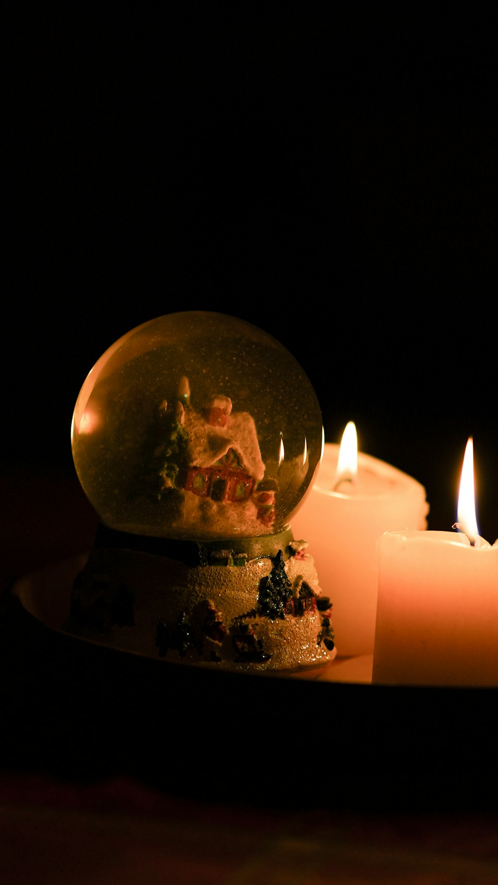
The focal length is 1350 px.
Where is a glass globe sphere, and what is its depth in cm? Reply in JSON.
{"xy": [196, 431], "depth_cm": 34.3}
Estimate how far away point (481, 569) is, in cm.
32.5
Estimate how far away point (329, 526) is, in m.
0.381
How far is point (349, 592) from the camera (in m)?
0.381
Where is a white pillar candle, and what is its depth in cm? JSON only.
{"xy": [355, 538], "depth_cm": 38.0}
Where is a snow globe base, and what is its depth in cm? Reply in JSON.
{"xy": [204, 600], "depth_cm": 33.7}
